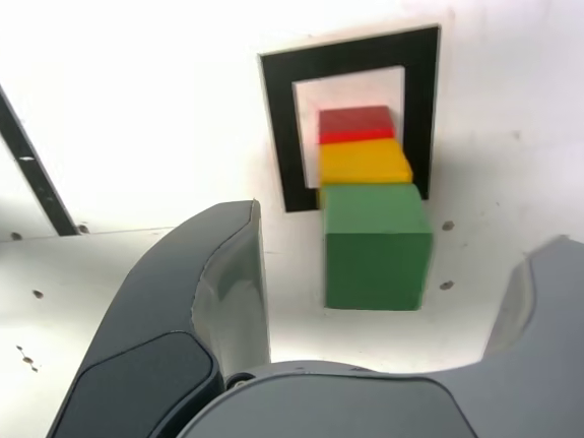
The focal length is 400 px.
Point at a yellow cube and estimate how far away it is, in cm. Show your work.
Position in the image: (375, 160)
Edges: (320, 163), (407, 160)
Size in the image = sqrt((407 - 320)^2 + (163 - 160)^2) = 87 px
Physical size: about 4.0 cm
Distance from the camera = focal length * physical size / size in the image = 400 * 4.0 / 87 = 18.4 cm
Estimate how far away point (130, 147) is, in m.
0.27
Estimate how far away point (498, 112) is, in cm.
22.8
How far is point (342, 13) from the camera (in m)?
0.21
